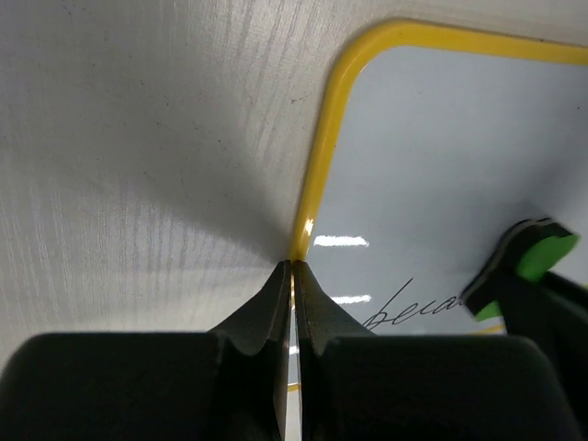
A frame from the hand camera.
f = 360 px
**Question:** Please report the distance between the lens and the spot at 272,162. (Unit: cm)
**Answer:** ~11.6 cm

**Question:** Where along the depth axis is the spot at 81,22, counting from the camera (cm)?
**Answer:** ~7.7 cm

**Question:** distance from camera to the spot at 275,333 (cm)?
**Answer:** ~7.7 cm

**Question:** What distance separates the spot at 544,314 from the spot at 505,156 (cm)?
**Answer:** ~8.3 cm

